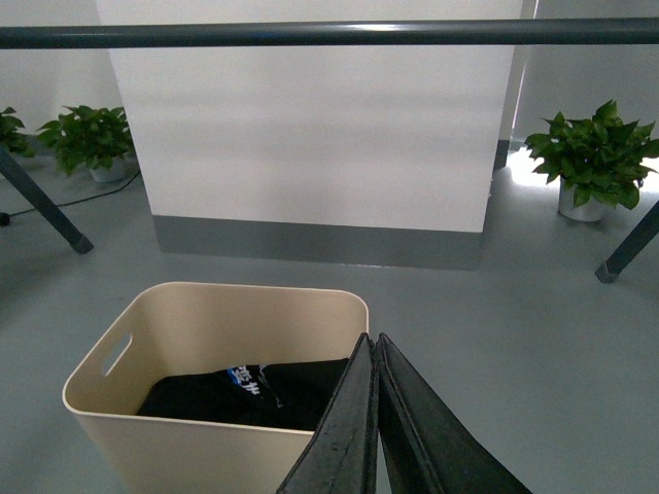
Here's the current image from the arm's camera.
[INFO] camera distance pixel (166, 214) minus the hamper at (212, 381): 43.7 centimeters
[INFO] pixel (588, 219) or pixel (452, 427) in front: pixel (452, 427)
[INFO] closer: pixel (343, 450) or pixel (107, 348): pixel (343, 450)
[INFO] true distance pixel (141, 111) to the hamper at (212, 381): 66.6 centimeters
[INFO] pixel (141, 111) distance from viewpoint: 96.2 centimeters
[INFO] dist pixel (343, 450) to pixel (452, 427): 1.9 centimeters
